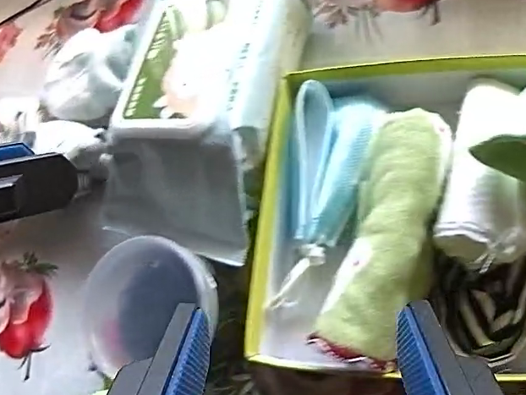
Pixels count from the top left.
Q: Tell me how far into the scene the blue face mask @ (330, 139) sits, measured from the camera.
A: About 26.1 cm
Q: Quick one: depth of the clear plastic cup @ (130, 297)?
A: About 23.1 cm
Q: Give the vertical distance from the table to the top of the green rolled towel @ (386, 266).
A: About 5.9 cm
